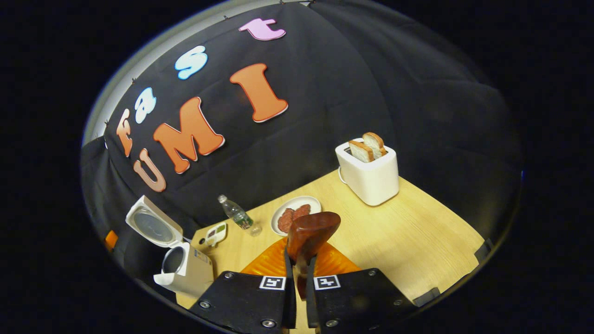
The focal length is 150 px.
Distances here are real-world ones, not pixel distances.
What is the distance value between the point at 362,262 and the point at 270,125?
65.6 cm

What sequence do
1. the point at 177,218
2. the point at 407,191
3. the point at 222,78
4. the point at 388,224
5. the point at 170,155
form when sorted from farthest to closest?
the point at 177,218 > the point at 170,155 > the point at 222,78 > the point at 407,191 > the point at 388,224

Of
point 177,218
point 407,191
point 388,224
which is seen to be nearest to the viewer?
point 388,224

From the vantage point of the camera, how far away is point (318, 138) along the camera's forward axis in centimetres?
69.0

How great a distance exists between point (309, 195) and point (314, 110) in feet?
1.405

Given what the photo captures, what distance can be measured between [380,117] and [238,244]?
3.209 ft

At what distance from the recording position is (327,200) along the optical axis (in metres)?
0.543

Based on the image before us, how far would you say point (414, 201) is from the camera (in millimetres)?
324

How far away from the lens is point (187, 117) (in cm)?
52.4

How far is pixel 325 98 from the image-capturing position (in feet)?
1.993

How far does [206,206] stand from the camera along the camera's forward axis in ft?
2.417

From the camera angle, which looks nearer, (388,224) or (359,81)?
(388,224)

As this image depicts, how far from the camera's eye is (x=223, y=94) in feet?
1.728

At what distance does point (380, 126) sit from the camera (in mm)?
690

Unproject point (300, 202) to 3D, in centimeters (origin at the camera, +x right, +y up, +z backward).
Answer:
(1.0, -15.1, -58.8)

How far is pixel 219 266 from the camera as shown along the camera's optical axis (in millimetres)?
416

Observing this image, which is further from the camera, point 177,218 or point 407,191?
point 177,218

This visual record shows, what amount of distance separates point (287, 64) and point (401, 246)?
84.2cm

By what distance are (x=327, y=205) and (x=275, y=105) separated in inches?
20.30

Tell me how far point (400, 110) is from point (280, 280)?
79.9 centimetres

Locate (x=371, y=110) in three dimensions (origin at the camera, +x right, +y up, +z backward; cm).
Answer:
(38.7, 34.8, -64.9)

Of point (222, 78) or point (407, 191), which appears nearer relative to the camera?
point (407, 191)

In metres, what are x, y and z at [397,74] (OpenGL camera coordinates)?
(0.437, 0.468, -0.401)
